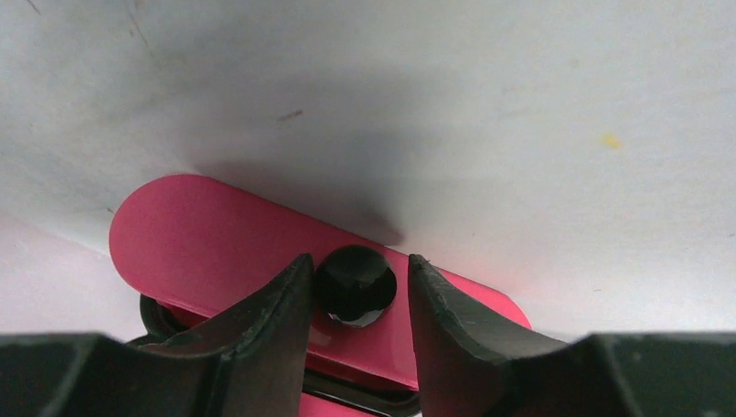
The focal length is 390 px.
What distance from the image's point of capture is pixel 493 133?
87 mm

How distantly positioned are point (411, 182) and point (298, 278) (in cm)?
4.3

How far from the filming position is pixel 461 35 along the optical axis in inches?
2.65

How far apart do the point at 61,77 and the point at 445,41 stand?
0.387 feet

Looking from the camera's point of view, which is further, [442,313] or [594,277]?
[594,277]

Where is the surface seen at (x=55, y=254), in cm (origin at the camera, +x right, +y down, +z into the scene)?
(-36.5, 5.4, 45.0)

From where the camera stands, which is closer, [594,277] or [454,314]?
[454,314]

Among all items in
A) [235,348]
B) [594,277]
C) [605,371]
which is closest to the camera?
[605,371]

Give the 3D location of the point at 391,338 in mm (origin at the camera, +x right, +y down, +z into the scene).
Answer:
(10, 53, 158)

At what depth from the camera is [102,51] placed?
10.0 cm

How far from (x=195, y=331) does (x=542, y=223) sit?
0.10 meters

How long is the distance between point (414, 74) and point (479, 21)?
17mm

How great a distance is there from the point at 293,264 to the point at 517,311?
0.11 meters

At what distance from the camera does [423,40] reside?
0.231 ft

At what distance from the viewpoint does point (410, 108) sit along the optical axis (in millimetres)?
87

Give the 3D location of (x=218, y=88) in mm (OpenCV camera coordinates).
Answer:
(-38, -31, 101)

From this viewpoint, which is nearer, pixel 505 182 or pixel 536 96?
pixel 536 96

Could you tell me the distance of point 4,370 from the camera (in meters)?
0.03

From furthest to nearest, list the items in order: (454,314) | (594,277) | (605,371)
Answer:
(594,277), (454,314), (605,371)

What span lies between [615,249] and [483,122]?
0.07 meters

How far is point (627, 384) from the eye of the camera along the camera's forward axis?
3.1 cm

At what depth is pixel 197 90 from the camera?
0.343 ft

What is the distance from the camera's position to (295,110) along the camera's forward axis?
10.0 centimetres
